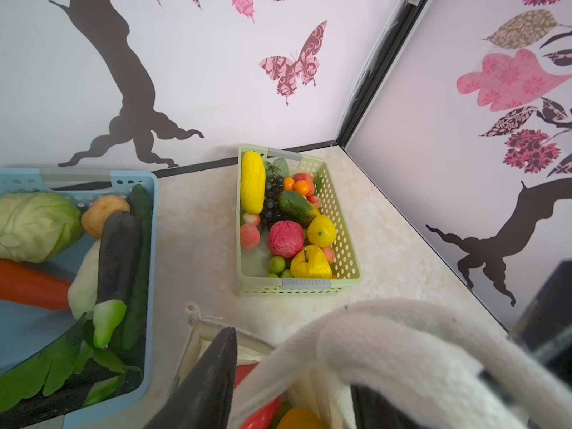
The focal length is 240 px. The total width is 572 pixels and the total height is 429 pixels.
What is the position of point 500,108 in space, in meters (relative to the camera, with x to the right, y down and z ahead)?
(0.461, -0.213, 0.497)

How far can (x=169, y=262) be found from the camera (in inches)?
15.96

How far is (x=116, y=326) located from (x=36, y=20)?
0.361m

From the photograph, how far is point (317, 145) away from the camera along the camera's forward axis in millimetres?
784

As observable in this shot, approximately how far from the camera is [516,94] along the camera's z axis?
0.472 metres

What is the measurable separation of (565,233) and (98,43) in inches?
34.73

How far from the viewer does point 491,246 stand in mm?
579

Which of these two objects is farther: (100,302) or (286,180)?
(286,180)

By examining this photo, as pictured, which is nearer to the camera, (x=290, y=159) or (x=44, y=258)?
(x=44, y=258)

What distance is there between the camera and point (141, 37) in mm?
360

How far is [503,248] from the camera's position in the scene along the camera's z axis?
1.840ft

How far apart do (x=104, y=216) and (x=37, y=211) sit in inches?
2.66

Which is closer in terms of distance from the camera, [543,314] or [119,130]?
[543,314]

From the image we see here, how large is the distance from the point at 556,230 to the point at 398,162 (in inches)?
14.22

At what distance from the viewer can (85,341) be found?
25.2cm

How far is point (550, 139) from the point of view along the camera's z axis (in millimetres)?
452

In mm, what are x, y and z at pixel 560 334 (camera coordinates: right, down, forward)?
(99, 41, 87)

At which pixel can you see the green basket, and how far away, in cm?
(344, 231), 46.1 cm
